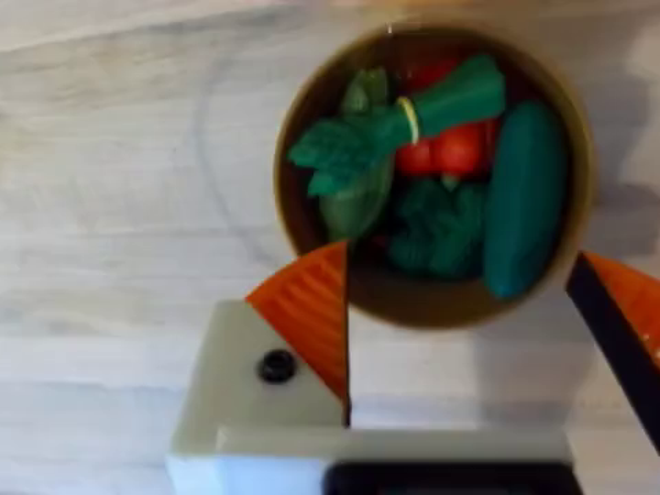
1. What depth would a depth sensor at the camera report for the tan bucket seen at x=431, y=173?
9.8 in.
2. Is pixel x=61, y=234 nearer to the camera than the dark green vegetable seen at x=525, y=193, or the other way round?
The dark green vegetable seen at x=525, y=193.
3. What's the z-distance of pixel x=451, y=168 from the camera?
9.4 in.
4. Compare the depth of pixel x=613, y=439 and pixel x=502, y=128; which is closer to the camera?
Pixel x=502, y=128.
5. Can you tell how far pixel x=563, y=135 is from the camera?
8.5 in.
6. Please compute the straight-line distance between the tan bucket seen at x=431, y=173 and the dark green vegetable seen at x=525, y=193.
2.0 in.
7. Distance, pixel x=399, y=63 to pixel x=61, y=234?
11.9 in.
